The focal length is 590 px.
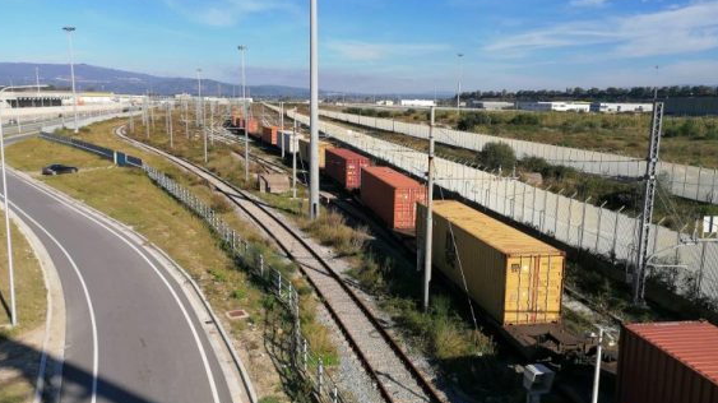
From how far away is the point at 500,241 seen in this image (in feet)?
62.1

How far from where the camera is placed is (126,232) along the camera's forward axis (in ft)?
107

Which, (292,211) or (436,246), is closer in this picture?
(436,246)

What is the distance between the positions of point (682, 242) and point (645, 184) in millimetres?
2738

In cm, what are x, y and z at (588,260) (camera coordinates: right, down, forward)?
(994, 257, 2561)

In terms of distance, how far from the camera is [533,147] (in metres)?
54.9

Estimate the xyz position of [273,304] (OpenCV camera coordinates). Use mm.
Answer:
(-3131, 3765, 21863)

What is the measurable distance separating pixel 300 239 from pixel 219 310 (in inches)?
427

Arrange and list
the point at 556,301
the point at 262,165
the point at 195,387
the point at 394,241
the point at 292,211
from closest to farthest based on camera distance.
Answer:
the point at 195,387
the point at 556,301
the point at 394,241
the point at 292,211
the point at 262,165

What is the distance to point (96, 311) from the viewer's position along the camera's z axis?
809 inches

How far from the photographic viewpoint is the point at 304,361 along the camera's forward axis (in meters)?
16.3

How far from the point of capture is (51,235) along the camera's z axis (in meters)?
31.7

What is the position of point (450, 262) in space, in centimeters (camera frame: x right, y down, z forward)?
(340, 224, 2198)

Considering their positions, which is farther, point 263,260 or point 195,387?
point 263,260

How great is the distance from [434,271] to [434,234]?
1517mm

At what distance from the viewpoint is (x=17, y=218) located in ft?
115

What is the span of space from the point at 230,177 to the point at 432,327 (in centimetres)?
3800

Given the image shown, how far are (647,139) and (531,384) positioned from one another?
71.0m

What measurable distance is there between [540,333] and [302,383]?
22.6 ft

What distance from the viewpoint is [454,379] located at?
15.9 metres

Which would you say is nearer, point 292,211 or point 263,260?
point 263,260

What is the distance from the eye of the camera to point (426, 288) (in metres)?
20.3

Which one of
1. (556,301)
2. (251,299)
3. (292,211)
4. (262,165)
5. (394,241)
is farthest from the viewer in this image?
(262,165)
